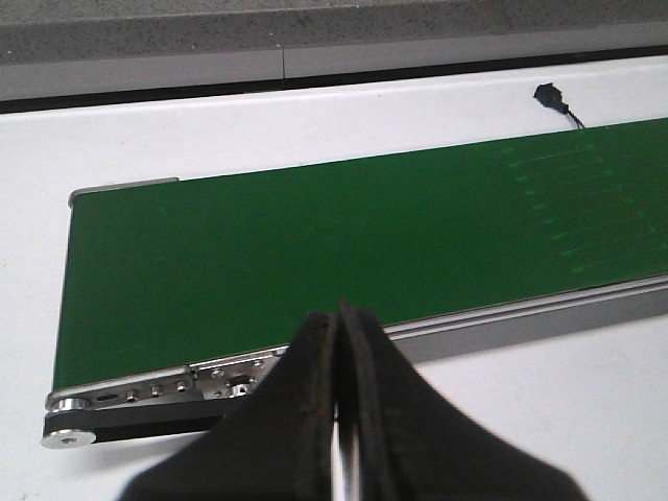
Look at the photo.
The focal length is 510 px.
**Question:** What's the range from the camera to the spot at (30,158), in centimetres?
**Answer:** 48.9

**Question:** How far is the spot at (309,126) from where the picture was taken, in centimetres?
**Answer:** 53.4

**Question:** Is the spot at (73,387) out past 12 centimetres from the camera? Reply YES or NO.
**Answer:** YES

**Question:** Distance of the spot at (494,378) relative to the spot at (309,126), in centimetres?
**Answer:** 30.2

